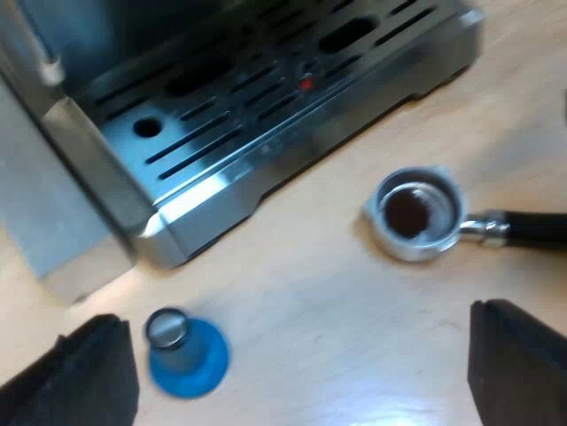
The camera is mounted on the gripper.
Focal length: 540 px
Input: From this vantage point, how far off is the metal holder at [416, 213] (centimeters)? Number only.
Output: 37.2
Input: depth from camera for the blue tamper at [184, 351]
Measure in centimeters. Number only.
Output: 28.6
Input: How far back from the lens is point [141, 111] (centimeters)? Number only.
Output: 36.7
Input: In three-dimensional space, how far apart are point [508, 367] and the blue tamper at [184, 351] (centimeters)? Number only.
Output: 21.2
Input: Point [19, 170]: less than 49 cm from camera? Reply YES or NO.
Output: YES
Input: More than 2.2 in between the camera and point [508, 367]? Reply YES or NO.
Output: YES
